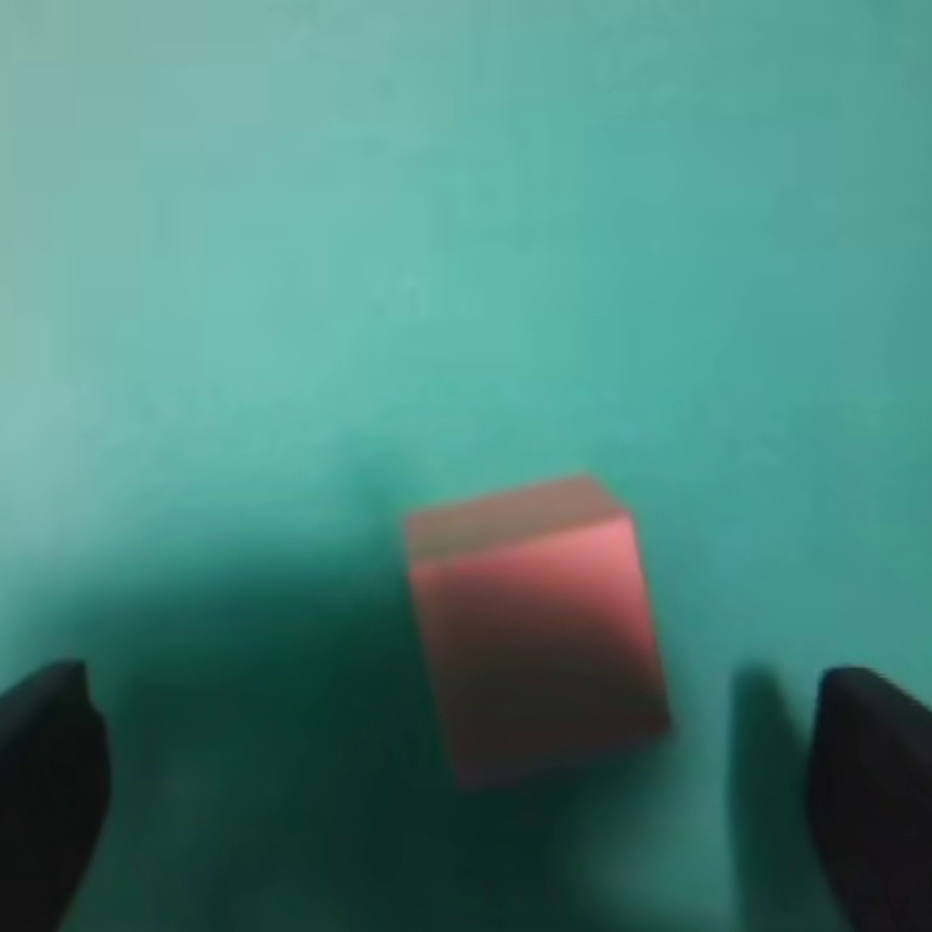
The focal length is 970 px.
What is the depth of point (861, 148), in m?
0.15
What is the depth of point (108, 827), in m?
0.15
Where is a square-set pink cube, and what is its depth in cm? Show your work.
Pixel: (529, 585)
Edge pixels: (508, 493), (567, 761)
Size in the image = √((567 - 508)² + (761 - 493)²) = 274 px
Actual size ≈ 3.8 cm
Distance from the camera = focal length × actual size / size in the image = 970 × 3.8 / 274 = 13.5 cm
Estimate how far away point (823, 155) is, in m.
0.15
